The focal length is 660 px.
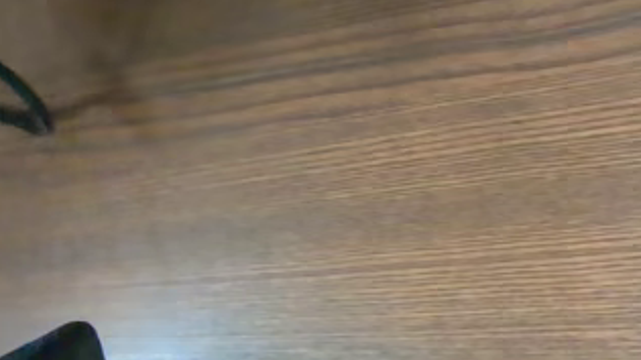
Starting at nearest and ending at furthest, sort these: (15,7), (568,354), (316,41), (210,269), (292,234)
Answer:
(568,354) < (316,41) < (292,234) < (210,269) < (15,7)

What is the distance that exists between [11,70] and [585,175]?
0.300 meters

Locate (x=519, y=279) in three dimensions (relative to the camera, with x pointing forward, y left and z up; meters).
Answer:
(0.253, -0.078, -0.039)

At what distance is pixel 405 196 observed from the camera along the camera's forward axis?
27.3 centimetres

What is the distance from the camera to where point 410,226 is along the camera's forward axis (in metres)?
0.274

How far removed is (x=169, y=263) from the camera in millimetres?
340

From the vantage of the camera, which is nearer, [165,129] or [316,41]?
[316,41]

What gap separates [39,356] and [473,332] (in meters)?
0.205

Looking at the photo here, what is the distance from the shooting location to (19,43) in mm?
370

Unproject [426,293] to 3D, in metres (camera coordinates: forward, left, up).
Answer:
(0.274, -0.044, -0.047)

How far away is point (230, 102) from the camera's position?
30.9 centimetres

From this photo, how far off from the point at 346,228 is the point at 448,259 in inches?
1.84

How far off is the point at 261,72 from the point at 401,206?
87 mm

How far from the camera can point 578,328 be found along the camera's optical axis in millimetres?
245

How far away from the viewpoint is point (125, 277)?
0.356m

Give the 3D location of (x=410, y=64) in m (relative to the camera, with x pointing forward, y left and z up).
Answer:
(0.263, -0.036, 0.047)

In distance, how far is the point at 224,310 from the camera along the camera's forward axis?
0.327m

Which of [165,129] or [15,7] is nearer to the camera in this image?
[165,129]

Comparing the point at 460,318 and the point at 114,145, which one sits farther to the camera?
the point at 114,145

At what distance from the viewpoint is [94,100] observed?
0.350 m

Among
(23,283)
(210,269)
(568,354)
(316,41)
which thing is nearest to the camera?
(568,354)

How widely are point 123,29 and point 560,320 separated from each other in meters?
0.242

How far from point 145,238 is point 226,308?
5.5cm
